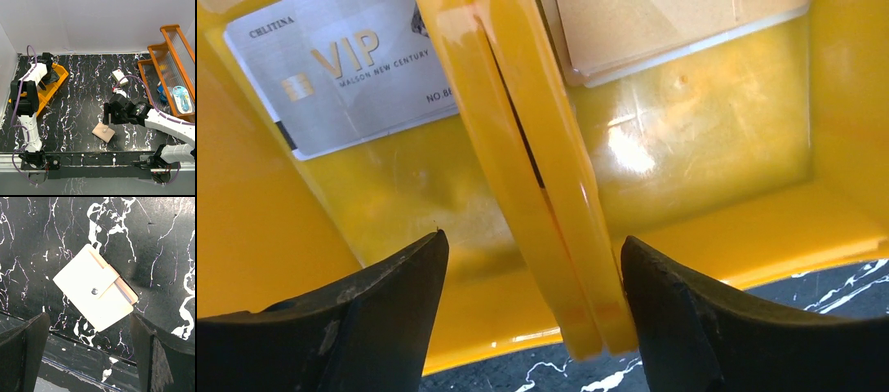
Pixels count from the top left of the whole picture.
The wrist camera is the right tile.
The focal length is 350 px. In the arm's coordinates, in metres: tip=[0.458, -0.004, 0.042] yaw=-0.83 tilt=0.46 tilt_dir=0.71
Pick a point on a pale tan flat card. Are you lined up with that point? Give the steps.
Pale tan flat card: pixel (677, 37)
Where the gripper would land: (531, 218)
Error right in the image ~ 0.056 m
Error up in the image ~ 0.079 m
Image right, in the arm's axes = (cos(yaw), sin(yaw)) = (cos(-0.83), sin(-0.83)) = (0.675, -0.738)
Image up, in the arm's axes = (-sin(yaw), cos(yaw)) = (0.738, 0.675)
Move = error right * image right + error up * image up = 0.056 * (0.675, -0.738) + 0.079 * (0.738, 0.675) = (0.096, 0.012) m
New position = tip + move = (0.458, -0.004) + (0.096, 0.012) = (0.554, 0.008) m
Distance to move = sqrt(0.096**2 + 0.012**2) = 0.097 m
Lined up (within 0.02 m)? 0.097 >= 0.02, so no
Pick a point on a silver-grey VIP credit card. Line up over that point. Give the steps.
Silver-grey VIP credit card: pixel (352, 73)
Where the gripper would land: (531, 218)
Error right in the image ~ -0.071 m
Error up in the image ~ 0.066 m
Image right, in the arm's axes = (cos(yaw), sin(yaw)) = (cos(-0.83), sin(-0.83)) = (0.675, -0.738)
Image up, in the arm's axes = (-sin(yaw), cos(yaw)) = (0.738, 0.675)
Move = error right * image right + error up * image up = -0.071 * (0.675, -0.738) + 0.066 * (0.738, 0.675) = (0.001, 0.097) m
New position = tip + move = (0.458, -0.004) + (0.001, 0.097) = (0.459, 0.093) m
Distance to move = sqrt(0.001**2 + 0.097**2) = 0.097 m
Lined up to begin with (within 0.02 m)? 0.097 >= 0.02, so no
